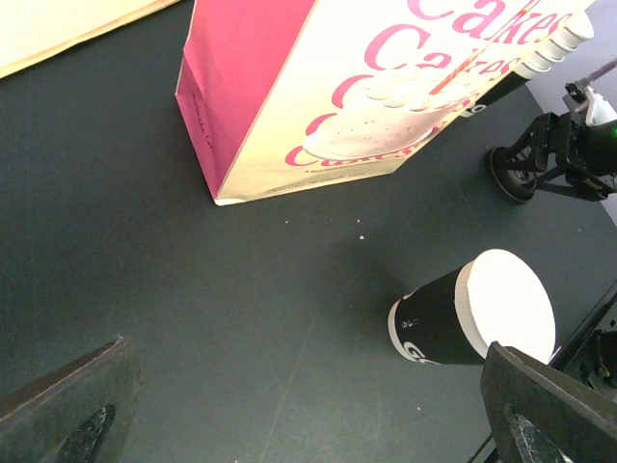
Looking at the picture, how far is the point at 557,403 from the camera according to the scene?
67 mm

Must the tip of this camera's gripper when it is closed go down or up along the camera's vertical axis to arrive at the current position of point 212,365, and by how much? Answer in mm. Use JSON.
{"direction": "down", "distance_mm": 61}

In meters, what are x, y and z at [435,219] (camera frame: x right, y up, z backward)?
(0.143, 0.017, -0.431)

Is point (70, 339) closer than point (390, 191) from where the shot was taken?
Yes

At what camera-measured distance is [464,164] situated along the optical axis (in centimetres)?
49.3

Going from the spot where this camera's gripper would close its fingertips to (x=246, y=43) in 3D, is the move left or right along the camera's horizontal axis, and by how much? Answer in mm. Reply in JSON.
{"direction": "left", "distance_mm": 36}

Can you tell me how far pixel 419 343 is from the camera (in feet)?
1.022

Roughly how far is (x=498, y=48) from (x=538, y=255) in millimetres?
370

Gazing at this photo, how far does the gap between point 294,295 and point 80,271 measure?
0.158 m

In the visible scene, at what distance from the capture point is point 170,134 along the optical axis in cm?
31.9

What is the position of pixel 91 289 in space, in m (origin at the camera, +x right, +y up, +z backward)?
(-0.147, -0.037, -0.252)

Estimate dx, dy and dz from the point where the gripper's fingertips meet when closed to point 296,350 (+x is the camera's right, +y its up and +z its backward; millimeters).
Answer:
(-11, -60, -207)

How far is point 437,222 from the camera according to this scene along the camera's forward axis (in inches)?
16.96

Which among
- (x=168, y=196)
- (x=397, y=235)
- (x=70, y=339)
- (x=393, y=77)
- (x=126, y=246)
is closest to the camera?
(x=393, y=77)

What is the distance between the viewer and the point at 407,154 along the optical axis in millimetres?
356

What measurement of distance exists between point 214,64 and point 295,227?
0.491 ft

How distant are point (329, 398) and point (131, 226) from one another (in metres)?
0.202

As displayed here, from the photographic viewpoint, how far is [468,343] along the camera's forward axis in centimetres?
26.5

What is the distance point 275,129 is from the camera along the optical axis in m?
0.238

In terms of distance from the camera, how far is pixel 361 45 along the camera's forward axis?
18.6 centimetres

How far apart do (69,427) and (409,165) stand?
0.423 m

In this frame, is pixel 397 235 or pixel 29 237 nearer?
pixel 29 237

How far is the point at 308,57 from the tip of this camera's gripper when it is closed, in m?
0.152

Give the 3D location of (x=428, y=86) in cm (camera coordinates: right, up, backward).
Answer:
(7.3, 9.1, -23.2)

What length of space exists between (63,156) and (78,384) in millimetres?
259

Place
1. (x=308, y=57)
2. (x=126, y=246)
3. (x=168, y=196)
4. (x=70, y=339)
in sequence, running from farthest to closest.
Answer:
(x=168, y=196), (x=126, y=246), (x=70, y=339), (x=308, y=57)

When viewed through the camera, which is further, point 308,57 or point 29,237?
point 29,237
